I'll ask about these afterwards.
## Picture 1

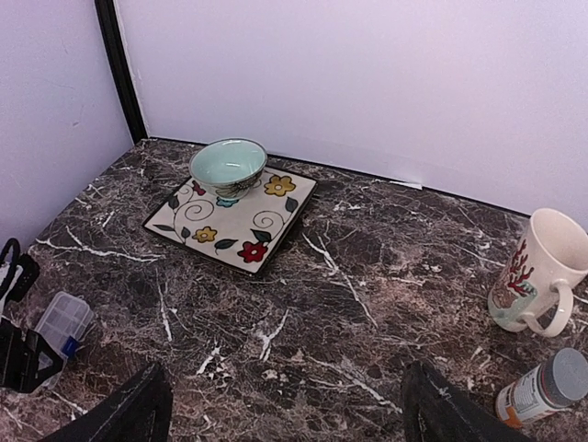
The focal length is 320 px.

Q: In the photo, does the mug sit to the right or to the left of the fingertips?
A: right
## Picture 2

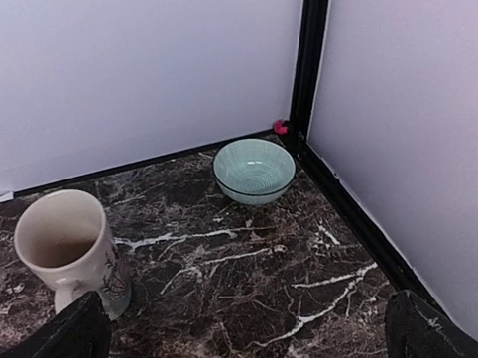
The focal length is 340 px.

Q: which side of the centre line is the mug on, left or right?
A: left
